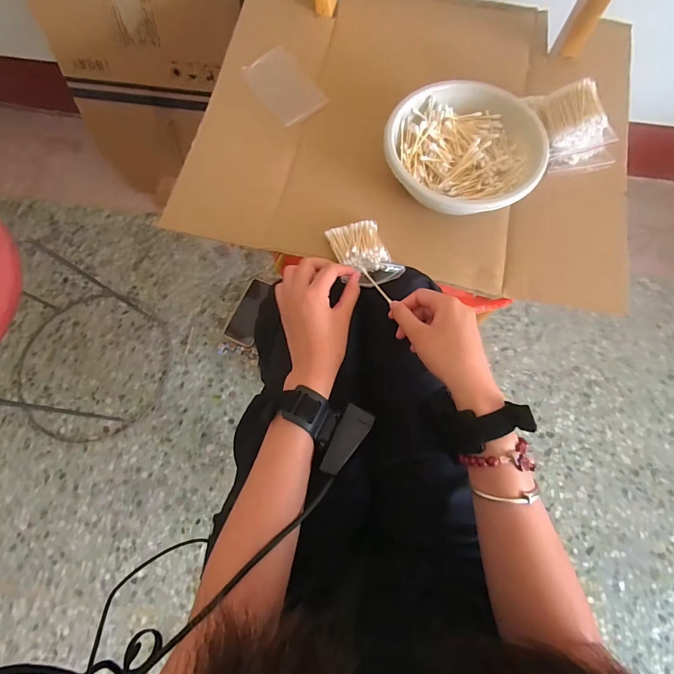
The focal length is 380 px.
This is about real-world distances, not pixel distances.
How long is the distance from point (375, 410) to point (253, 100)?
47.8cm

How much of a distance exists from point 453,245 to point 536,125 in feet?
0.601

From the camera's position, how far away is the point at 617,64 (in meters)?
0.564

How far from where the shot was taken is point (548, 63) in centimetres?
58.2

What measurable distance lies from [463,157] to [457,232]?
0.094 meters

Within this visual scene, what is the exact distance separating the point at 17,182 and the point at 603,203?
1.372 meters

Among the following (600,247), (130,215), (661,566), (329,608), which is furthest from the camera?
(130,215)

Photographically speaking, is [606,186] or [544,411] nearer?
[606,186]

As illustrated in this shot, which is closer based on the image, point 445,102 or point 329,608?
point 329,608

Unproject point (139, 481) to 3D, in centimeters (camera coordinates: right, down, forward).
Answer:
(-43.4, 31.6, 83.3)

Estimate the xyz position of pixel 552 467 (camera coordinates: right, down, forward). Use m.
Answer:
(0.464, 0.281, 0.819)

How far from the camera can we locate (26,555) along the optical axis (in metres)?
0.792

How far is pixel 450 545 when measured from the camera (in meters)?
0.363

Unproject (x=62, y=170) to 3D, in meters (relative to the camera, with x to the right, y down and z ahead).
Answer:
(-0.760, -0.460, 1.052)

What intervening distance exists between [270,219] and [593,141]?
0.440m

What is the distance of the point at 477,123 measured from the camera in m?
0.515

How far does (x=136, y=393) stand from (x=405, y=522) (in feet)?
2.435

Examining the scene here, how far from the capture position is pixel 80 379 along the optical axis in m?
0.899

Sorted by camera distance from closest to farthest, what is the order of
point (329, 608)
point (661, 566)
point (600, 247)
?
1. point (329, 608)
2. point (600, 247)
3. point (661, 566)

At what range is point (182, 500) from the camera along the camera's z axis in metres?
0.814

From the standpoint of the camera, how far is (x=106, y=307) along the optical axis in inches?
37.63

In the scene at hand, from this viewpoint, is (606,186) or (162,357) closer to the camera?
(606,186)

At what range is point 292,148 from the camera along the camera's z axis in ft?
1.787
